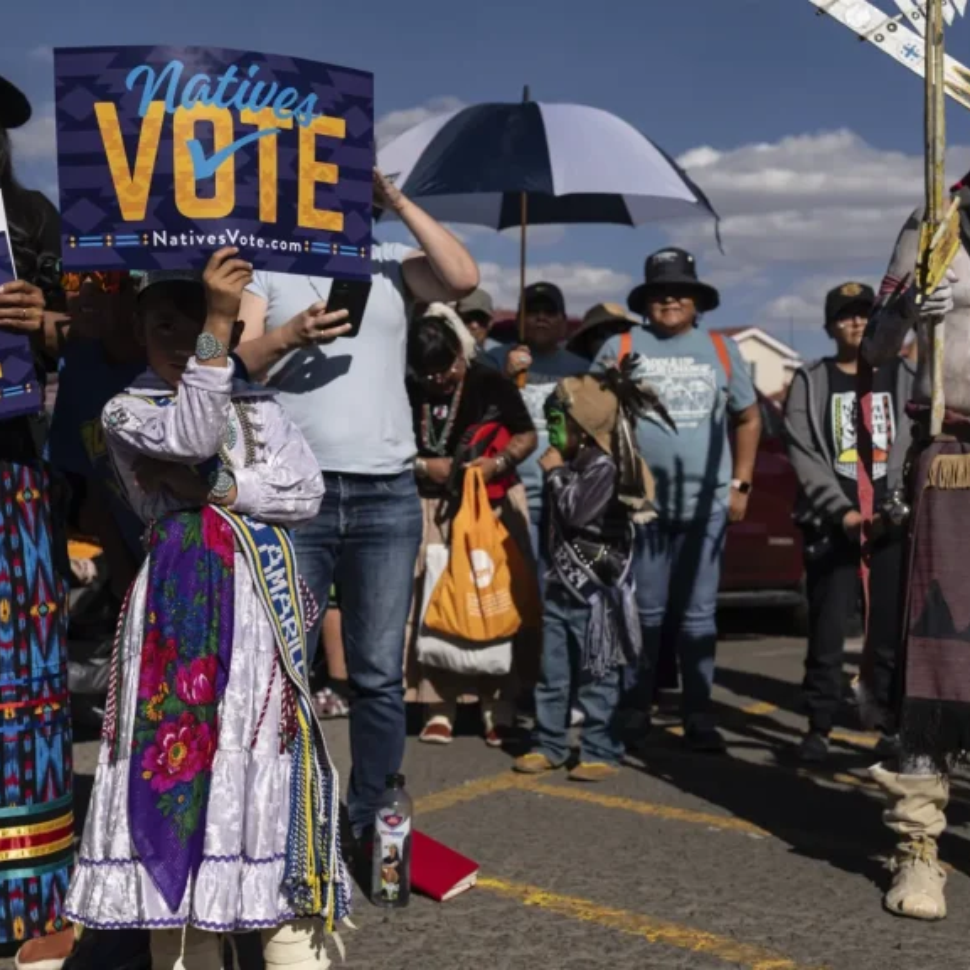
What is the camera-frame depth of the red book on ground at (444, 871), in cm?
432.0
